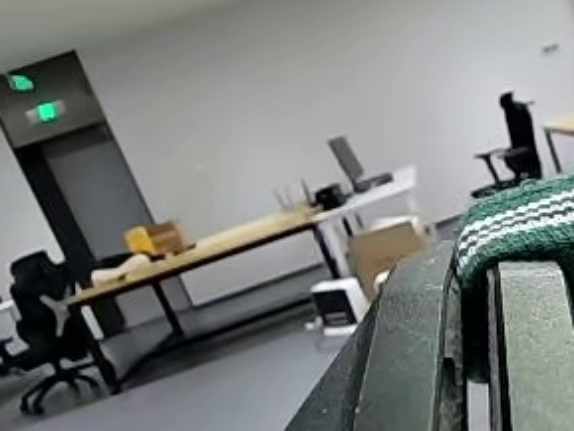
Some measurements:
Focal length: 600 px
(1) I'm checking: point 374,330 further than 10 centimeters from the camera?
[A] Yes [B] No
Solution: B
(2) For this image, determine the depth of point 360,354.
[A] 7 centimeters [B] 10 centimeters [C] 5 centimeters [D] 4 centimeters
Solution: A
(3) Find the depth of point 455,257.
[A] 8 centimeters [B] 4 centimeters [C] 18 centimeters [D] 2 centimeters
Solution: A
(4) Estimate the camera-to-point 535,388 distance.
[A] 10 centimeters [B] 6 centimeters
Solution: B
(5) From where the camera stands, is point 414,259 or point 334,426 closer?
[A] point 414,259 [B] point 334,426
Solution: B
